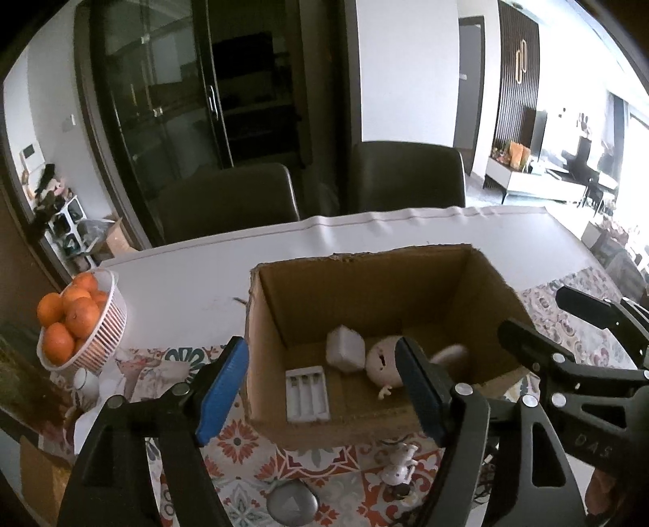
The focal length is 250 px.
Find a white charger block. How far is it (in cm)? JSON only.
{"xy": [344, 349], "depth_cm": 27.8}
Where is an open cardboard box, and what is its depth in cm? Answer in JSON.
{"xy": [478, 291], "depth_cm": 23.3}
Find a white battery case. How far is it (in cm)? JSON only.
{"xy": [306, 392], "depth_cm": 26.5}
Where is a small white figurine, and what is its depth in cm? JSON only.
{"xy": [399, 462], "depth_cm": 19.7}
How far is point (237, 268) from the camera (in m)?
0.457
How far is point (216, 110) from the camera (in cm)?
102.4
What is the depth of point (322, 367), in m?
0.282
